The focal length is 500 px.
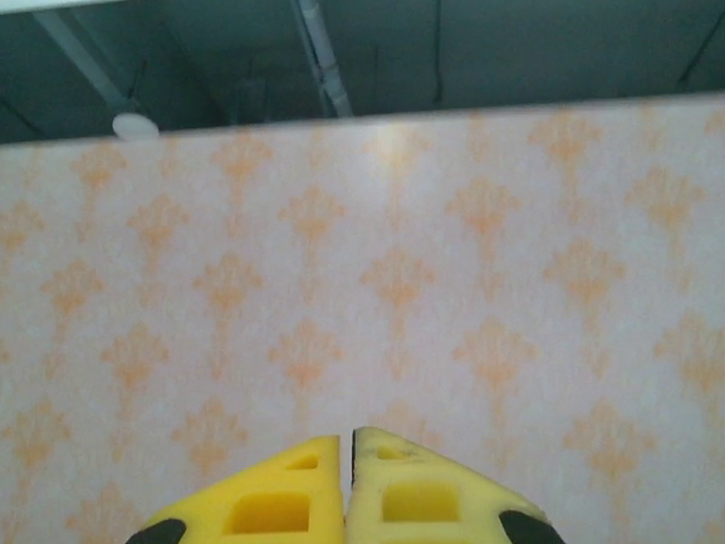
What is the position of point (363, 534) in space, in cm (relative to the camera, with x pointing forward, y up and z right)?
(6.0, -3.2, 0.0)

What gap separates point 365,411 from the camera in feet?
1.191

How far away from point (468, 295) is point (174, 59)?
2759 mm

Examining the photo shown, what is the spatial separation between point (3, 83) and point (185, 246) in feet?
10.859

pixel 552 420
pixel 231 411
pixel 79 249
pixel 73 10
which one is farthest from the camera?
pixel 73 10

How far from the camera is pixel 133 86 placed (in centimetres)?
242.9

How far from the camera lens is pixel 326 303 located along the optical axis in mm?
396

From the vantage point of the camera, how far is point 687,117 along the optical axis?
0.419 m

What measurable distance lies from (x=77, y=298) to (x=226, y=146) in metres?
0.190

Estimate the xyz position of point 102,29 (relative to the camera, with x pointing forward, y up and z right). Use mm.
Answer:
(2201, 1102, -1182)

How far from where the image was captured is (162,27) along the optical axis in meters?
2.518

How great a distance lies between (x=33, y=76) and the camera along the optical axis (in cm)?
280.2

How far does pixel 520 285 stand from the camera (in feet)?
1.265

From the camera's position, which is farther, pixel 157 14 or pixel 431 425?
pixel 157 14

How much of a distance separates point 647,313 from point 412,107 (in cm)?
259.4

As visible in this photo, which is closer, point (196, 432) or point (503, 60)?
point (196, 432)

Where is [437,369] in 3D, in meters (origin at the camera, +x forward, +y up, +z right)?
(0.369, -0.073, 0.056)

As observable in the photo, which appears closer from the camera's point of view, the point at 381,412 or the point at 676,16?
the point at 381,412

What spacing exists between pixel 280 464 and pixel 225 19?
2753 mm

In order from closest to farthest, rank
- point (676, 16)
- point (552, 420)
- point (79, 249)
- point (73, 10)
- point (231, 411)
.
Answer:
point (552, 420) → point (231, 411) → point (79, 249) → point (73, 10) → point (676, 16)

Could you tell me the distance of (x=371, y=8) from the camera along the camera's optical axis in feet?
7.246

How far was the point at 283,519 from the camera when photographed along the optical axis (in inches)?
2.85

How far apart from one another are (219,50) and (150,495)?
8.759 feet
